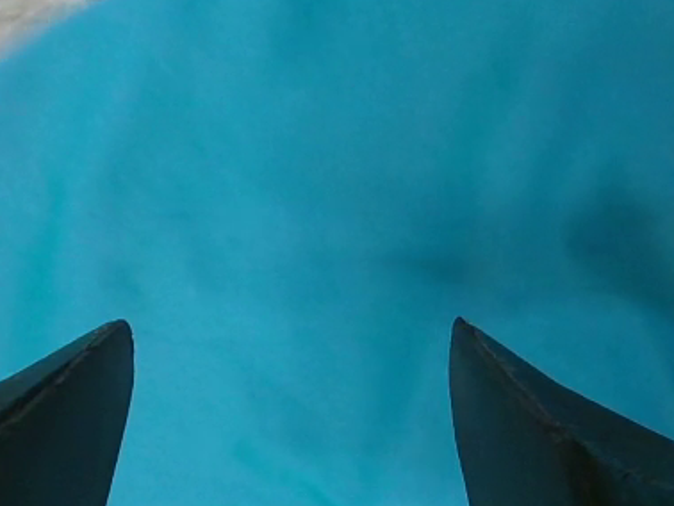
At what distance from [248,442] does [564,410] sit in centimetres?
15.1

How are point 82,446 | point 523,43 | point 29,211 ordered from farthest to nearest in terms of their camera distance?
point 29,211 → point 523,43 → point 82,446

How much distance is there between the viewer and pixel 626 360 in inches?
8.31

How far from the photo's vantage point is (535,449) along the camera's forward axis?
90mm

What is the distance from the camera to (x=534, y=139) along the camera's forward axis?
7.84 inches

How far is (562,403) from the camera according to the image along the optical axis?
0.325ft

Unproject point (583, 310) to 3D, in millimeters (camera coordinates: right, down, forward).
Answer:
(72, 17, 209)

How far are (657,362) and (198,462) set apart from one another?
0.485ft

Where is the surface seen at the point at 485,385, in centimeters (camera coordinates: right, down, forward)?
(2.4, 2.2, 11.6)

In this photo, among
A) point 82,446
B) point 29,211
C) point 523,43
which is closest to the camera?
point 82,446

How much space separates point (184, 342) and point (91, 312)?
3.2 centimetres

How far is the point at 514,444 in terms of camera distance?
0.10 meters

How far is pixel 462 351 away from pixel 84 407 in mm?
69

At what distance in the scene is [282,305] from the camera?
217 mm

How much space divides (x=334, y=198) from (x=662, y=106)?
9.4cm

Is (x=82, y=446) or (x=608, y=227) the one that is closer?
(x=82, y=446)

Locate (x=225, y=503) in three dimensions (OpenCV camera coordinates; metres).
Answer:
(-0.038, 0.085, 0.236)

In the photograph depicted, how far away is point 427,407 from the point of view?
0.723ft

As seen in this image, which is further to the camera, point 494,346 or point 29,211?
point 29,211

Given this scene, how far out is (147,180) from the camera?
0.21m

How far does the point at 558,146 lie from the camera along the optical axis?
0.20 metres

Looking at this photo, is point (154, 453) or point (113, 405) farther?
point (154, 453)

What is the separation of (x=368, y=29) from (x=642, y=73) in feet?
0.25
